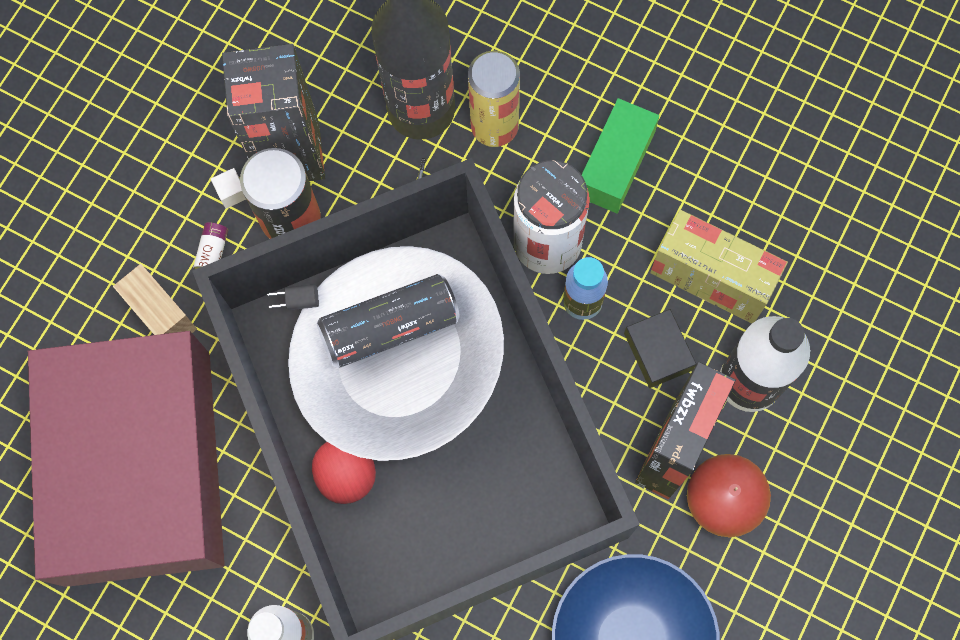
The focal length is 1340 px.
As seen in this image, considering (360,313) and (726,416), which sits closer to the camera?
(360,313)

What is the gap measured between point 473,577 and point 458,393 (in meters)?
0.189

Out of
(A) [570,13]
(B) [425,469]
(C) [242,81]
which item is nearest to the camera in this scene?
(C) [242,81]

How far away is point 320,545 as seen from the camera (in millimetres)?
1329

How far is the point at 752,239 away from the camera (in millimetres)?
1447

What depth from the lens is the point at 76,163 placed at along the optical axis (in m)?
1.485

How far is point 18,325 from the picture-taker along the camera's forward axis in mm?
1436

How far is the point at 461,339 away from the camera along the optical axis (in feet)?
4.438

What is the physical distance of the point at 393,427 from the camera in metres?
1.336

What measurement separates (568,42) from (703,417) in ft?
1.691

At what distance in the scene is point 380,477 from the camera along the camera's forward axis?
1.383 meters

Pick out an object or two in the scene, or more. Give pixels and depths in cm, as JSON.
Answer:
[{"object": "bottle", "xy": [585, 289], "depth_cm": 134.2}, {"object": "can", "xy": [278, 191], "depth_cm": 134.1}]

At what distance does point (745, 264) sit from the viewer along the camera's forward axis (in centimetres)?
135.8

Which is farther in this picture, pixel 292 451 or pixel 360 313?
pixel 292 451

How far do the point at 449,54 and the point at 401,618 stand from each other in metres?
0.557

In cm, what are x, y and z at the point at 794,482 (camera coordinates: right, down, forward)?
(32.3, 16.7, 137.7)

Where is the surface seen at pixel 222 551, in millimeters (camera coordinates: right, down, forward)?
(-261, 235, 1362)

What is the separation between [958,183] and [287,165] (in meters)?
0.723
